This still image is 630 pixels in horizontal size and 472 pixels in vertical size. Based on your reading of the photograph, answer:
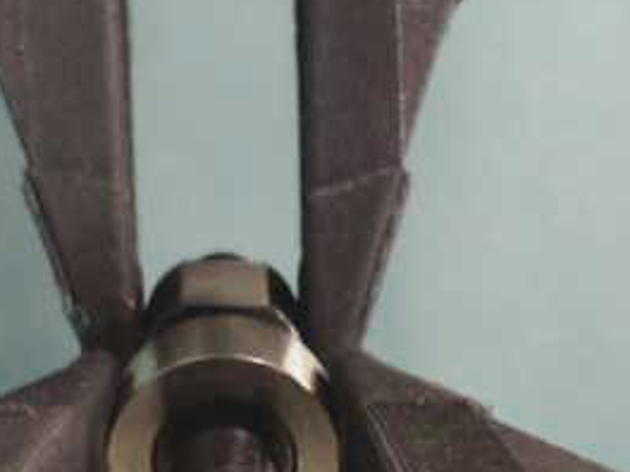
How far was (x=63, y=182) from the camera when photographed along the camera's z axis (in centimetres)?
15.1

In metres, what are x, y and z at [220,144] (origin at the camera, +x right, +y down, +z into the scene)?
(-0.019, -0.018, 0.304)

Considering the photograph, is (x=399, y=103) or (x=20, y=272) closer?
(x=399, y=103)

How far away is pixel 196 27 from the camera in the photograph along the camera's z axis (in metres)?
0.325

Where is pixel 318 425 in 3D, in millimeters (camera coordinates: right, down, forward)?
(0, 20, 158)

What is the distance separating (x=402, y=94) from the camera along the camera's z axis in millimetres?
151

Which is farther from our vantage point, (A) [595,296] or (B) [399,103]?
(A) [595,296]

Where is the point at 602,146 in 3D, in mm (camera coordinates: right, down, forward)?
(62, -19, 330)

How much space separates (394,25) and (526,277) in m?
0.157

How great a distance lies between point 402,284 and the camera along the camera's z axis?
29.3cm

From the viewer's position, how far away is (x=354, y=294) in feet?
0.507

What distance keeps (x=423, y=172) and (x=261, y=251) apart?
1.70 inches

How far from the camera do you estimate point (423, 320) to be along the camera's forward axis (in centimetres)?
28.8

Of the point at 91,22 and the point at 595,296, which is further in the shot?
the point at 595,296

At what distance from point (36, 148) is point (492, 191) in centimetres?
17.5

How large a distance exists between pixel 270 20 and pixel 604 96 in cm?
7.6

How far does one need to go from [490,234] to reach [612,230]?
0.090ft

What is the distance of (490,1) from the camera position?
0.353 m

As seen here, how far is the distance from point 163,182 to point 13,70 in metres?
0.145

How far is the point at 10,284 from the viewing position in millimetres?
271

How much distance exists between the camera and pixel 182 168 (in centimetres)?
29.8
